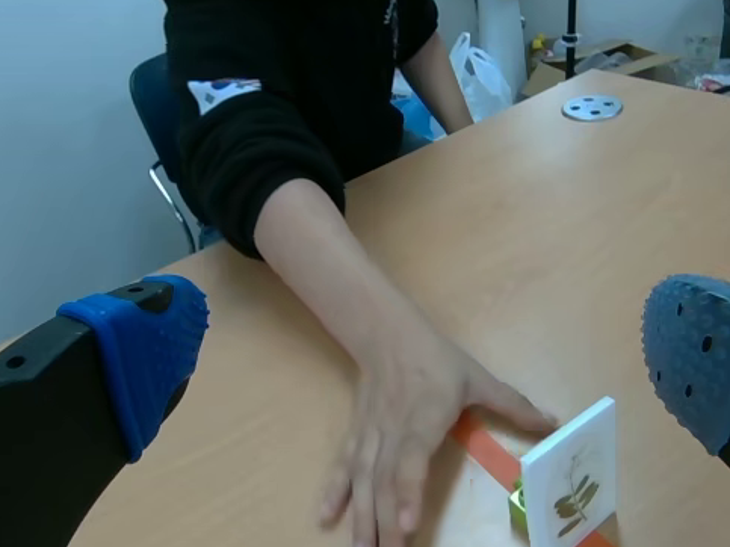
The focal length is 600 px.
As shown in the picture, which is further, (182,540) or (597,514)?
(182,540)

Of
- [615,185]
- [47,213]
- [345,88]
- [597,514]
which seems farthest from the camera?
[47,213]

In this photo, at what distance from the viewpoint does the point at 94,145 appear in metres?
0.969

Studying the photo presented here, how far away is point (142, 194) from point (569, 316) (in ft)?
2.710

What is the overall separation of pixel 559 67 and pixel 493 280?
1.889 metres

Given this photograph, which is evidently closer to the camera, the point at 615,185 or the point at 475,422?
the point at 475,422

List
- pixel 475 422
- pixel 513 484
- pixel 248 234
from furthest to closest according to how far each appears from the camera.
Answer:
1. pixel 248 234
2. pixel 475 422
3. pixel 513 484

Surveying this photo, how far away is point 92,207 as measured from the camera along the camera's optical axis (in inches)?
39.09

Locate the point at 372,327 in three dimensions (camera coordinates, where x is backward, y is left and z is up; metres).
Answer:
(-0.418, -0.005, -0.038)

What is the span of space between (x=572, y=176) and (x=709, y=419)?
1.917ft

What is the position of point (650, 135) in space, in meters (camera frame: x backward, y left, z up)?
(-0.685, -0.334, 0.162)

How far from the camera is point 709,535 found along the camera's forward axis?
0.316m

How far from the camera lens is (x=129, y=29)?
962 millimetres

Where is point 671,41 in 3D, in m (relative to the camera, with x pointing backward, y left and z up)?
(-2.350, -1.237, 0.937)

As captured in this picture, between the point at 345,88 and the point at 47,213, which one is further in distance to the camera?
the point at 47,213

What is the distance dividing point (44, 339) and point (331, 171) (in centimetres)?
47.0

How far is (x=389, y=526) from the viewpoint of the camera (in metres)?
0.339

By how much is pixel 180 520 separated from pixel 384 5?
629 mm

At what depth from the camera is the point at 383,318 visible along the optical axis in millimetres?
418

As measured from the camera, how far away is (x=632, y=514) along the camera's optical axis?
33.3 centimetres

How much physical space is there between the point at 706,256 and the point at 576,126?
0.967ft

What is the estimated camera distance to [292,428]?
43.0 cm

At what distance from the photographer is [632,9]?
2.302m
